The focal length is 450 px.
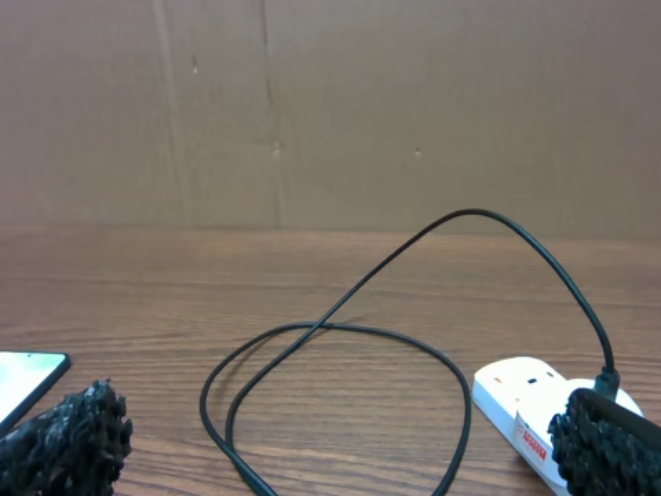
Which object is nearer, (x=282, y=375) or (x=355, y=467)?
(x=355, y=467)

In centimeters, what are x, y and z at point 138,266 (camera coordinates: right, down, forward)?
(-24.1, 2.3, 57.0)

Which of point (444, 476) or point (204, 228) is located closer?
point (444, 476)

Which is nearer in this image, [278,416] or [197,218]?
[278,416]

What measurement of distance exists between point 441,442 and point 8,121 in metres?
0.724

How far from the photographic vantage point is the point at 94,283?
0.534 m

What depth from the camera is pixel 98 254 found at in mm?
609

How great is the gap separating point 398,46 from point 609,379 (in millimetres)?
438

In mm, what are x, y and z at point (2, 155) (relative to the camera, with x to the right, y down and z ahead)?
(-494, -140, 686)

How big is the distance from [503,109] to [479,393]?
1.211ft

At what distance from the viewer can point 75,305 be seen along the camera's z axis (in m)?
0.491

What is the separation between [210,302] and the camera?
484 millimetres

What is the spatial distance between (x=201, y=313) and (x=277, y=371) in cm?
13.0

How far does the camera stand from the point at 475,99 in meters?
0.545

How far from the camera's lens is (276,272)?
1.768 ft

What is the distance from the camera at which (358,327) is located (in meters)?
0.428

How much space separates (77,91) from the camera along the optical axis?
0.626 metres

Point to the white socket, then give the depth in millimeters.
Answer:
(525, 401), 296 millimeters
